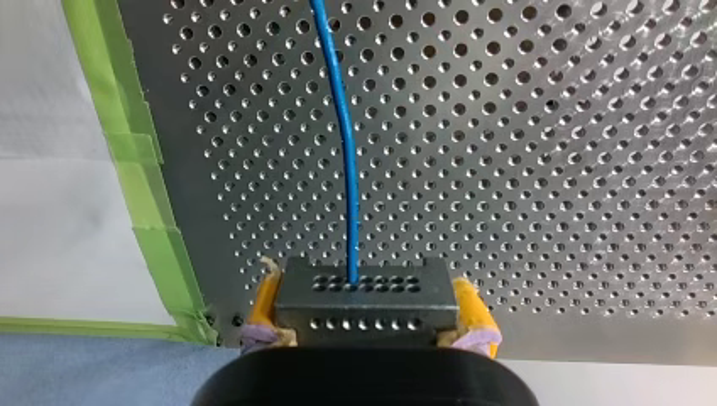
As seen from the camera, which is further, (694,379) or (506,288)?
(694,379)

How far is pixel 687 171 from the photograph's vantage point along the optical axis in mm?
357

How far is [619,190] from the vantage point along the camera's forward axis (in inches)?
14.62

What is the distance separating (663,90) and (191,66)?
314 millimetres

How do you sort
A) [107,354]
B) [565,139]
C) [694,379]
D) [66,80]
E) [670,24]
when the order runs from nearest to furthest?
[670,24] < [565,139] < [66,80] < [694,379] < [107,354]

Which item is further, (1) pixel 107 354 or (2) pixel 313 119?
(1) pixel 107 354

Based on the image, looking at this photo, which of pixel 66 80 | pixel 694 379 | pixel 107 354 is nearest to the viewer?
pixel 66 80

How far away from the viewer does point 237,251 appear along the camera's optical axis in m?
0.455

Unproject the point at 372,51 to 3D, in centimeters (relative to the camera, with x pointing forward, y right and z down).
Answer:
(33.3, 0.8, -10.8)

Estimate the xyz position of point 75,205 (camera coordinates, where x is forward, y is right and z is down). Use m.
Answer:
(0.448, -0.250, -0.010)

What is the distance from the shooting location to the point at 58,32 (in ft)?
1.165

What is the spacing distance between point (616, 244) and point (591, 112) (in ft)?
0.397

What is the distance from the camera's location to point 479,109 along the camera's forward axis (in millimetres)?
348

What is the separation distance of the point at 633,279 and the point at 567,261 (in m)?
0.057

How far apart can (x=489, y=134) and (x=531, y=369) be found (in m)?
0.259

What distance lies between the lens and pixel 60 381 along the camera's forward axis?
0.622 meters

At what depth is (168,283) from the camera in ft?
1.600

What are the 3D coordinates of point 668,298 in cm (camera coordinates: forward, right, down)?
(42.4, 25.6, 6.7)

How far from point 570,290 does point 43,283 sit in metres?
0.507

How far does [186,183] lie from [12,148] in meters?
0.151

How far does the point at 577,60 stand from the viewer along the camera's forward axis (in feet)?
1.062

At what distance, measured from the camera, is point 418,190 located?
39.1 cm

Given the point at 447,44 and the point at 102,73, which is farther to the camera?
the point at 102,73
